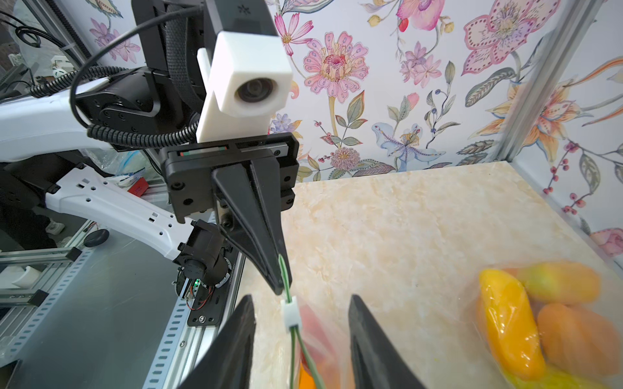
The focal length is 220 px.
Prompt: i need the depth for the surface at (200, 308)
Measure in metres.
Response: 0.452 metres

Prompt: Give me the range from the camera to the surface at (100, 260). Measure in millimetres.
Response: 600 millimetres

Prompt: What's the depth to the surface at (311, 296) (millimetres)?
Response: 441 millimetres

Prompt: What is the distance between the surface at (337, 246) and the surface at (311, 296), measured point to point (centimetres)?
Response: 12.1 centimetres

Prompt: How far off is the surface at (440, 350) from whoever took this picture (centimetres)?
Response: 35.2 centimetres

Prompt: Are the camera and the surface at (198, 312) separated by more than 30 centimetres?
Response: yes

